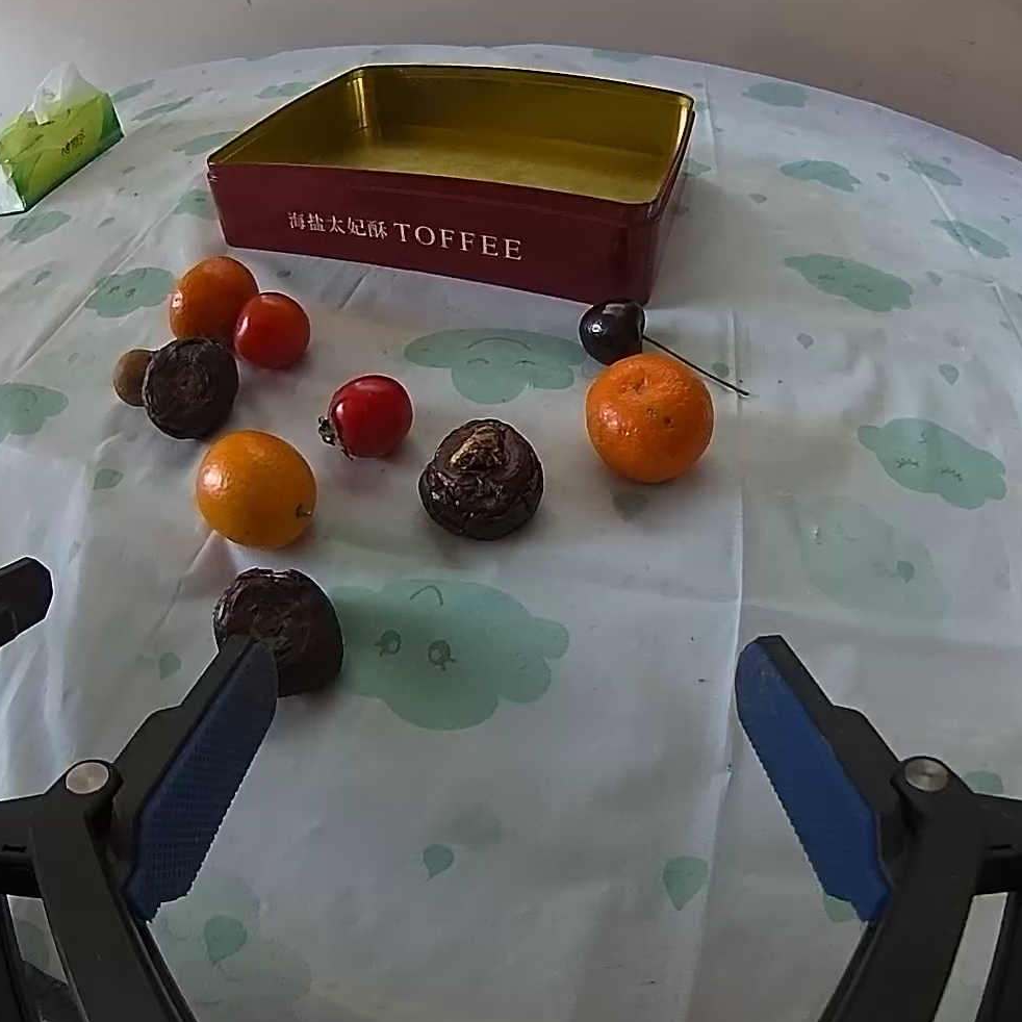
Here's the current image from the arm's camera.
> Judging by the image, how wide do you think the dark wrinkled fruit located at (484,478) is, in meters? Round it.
It's about 0.04 meters across.
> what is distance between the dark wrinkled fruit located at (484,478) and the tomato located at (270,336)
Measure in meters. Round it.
0.11 meters
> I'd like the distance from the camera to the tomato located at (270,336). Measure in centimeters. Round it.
Around 24 centimeters.
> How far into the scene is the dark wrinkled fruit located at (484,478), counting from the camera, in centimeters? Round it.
19 centimeters, roughly.
